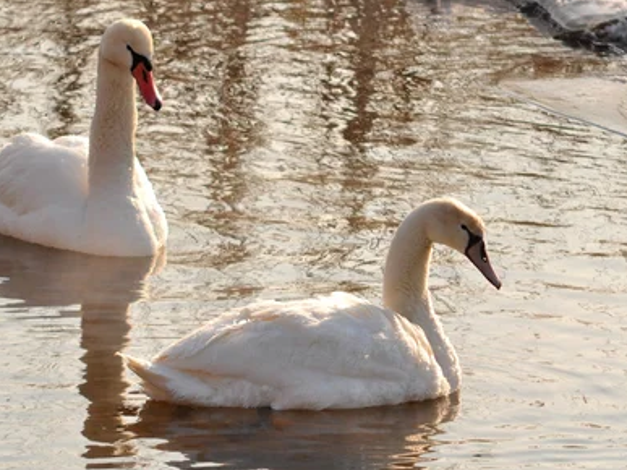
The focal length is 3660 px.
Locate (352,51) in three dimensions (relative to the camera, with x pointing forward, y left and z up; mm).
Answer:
(28987, -308, 1458)

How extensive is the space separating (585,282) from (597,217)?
2332 millimetres

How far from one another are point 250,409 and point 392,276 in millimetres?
1402

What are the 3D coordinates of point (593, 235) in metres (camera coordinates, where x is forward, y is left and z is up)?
(19.74, -1.51, 0.00)

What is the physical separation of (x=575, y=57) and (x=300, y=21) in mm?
2654

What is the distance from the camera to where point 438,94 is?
2626 cm

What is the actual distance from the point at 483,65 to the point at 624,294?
10.9m

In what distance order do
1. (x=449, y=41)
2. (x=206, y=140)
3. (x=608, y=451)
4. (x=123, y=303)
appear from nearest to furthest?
(x=608, y=451) < (x=123, y=303) < (x=206, y=140) < (x=449, y=41)

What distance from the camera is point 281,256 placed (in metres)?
18.8

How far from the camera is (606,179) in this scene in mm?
22223

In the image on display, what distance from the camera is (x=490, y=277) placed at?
53.1 feet

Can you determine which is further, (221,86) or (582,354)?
(221,86)

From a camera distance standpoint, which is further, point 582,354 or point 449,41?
point 449,41

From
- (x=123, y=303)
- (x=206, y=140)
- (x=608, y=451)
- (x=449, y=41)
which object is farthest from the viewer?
(x=449, y=41)

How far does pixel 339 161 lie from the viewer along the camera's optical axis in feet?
73.6

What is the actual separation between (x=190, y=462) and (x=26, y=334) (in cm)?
302

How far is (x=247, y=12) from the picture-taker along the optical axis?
104 ft

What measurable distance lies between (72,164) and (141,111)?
4698mm

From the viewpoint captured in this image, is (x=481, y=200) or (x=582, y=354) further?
(x=481, y=200)

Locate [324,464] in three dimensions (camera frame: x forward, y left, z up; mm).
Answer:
(13802, -43, -866)

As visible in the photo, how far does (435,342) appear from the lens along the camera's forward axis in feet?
51.8

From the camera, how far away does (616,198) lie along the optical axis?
2133 cm

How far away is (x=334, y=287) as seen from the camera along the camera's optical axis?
1791 centimetres
